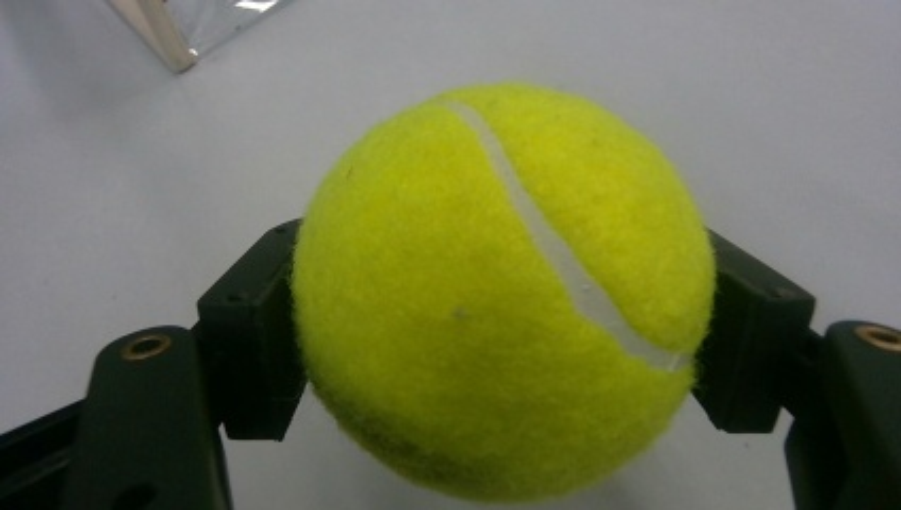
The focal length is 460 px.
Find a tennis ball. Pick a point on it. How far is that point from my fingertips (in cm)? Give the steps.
Where the fingertips would meet: at (486, 281), depth ≈ 11.2 cm
Tennis ball: at (502, 281), depth ≈ 5.9 cm
Forward = object depth - fingertip depth = 5.9 - 11.2 = -5.3 cm
Right of the fingertips ≈ -0.2 cm
Down from the fingertips ≈ -0.3 cm
Straight-line distance = sqrt(forward^2 + right^2 + down^2) = sqrt((-5.3)^2 + (-0.2)^2 + (-0.3)^2) = 5.3 cm
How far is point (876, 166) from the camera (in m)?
0.158
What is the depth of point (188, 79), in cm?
20.5
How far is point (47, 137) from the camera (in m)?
0.200
